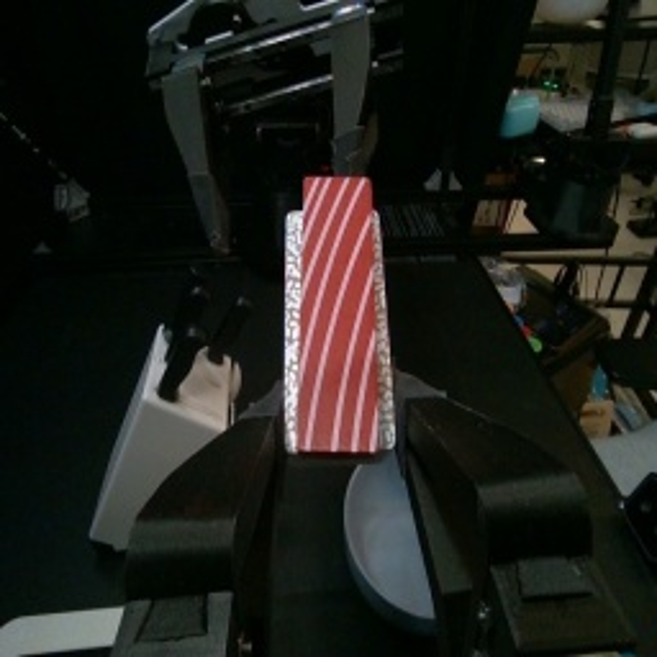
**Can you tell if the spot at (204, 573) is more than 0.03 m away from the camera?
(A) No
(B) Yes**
B

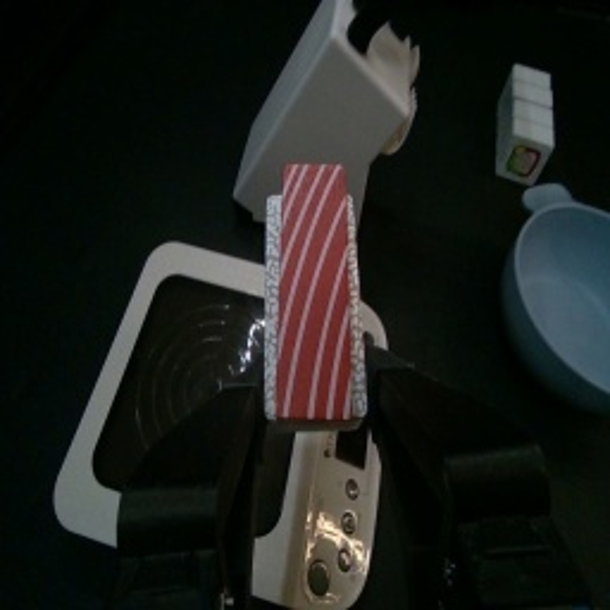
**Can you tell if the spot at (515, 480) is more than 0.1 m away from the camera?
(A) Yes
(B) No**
B

